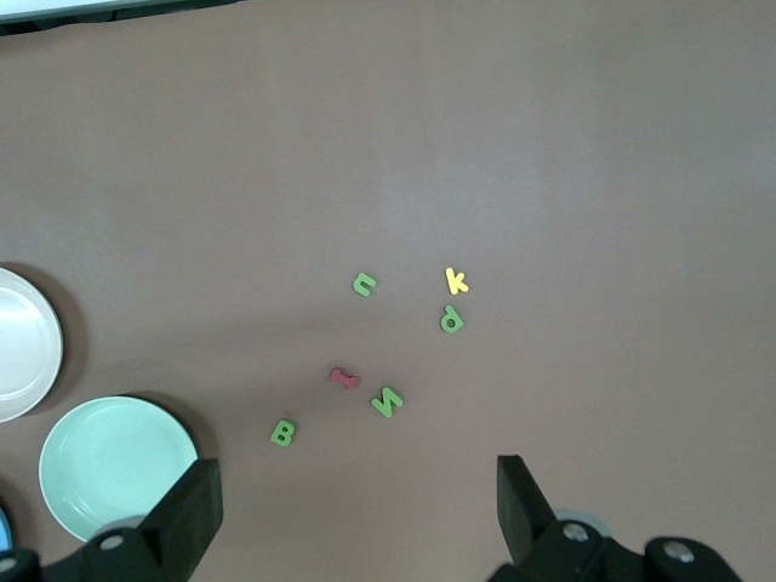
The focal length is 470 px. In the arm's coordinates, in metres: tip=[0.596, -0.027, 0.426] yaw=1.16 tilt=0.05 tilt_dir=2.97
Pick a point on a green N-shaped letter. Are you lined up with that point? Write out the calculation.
Green N-shaped letter: at (392, 399)
Going straight down, the gripper lands at: (382, 317)
Gap right in the picture ~ 0.011 m
Gap up in the picture ~ -0.104 m
Picture right, in the arm's axes = (cos(yaw), sin(yaw)) = (cos(1.16), sin(1.16)) = (0.399, 0.917)
Picture up, in the arm's axes = (-sin(yaw), cos(yaw)) = (-0.917, 0.399)
Move = gap right * picture right + gap up * picture up = 0.011 * (0.399, 0.917) + (-0.104) * (-0.917, 0.399) = (0.100, -0.031) m
Target = tip + move = (0.596, -0.027) + (0.100, -0.031) = (0.696, -0.058) m
Length of the move = sqrt(0.100**2 + (-0.031)**2) = 0.105 m
Lined up (within 0.02 m)? 0.105 >= 0.02, so no
